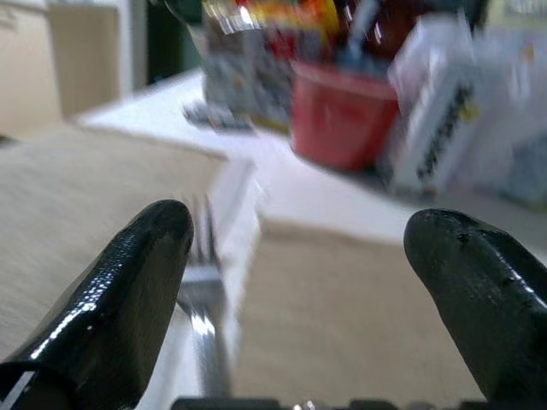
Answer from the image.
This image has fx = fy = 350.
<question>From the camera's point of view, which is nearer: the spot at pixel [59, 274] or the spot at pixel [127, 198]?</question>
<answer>The spot at pixel [59, 274] is nearer.</answer>
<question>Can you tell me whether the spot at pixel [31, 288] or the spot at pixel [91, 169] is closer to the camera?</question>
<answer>The spot at pixel [31, 288] is nearer.</answer>
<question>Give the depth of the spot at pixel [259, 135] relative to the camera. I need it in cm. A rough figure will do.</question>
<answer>It's about 38 centimetres away.</answer>
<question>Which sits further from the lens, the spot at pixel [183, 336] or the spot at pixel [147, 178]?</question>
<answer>The spot at pixel [147, 178], I'd say.</answer>
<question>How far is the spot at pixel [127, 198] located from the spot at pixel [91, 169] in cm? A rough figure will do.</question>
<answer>That's roughly 5 centimetres.</answer>
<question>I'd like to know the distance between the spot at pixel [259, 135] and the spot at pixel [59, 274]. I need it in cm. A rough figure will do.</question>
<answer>approx 26 centimetres</answer>
